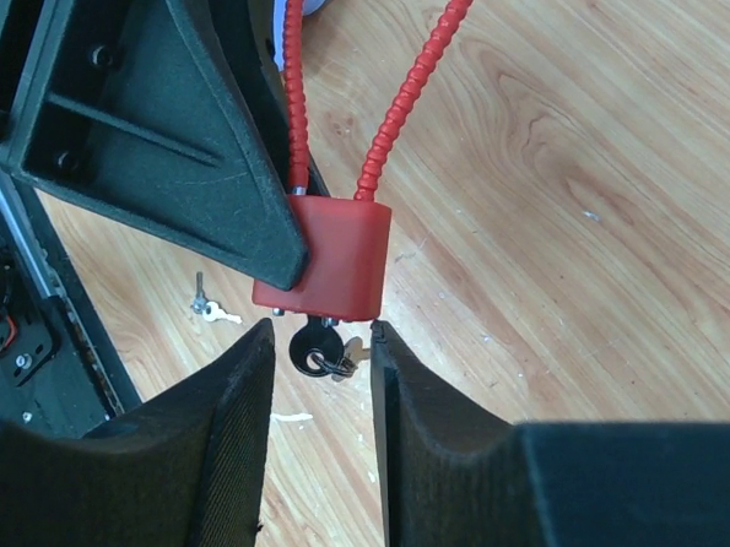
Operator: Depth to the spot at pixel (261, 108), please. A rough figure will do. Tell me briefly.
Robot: Roughly 16 centimetres from the viewpoint.
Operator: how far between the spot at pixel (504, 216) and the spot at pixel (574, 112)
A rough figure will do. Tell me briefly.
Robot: ~8 centimetres
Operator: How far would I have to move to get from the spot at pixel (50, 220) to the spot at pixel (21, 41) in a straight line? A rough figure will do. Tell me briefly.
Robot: Around 43 centimetres.
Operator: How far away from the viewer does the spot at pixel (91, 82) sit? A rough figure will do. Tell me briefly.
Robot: 14 centimetres, roughly.
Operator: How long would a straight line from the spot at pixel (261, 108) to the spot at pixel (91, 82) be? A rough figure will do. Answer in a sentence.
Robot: That's roughly 5 centimetres.
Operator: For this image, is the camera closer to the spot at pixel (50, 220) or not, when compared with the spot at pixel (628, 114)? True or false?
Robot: false
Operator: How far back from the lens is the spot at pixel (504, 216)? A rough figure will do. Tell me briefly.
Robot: Depth: 34 centimetres.
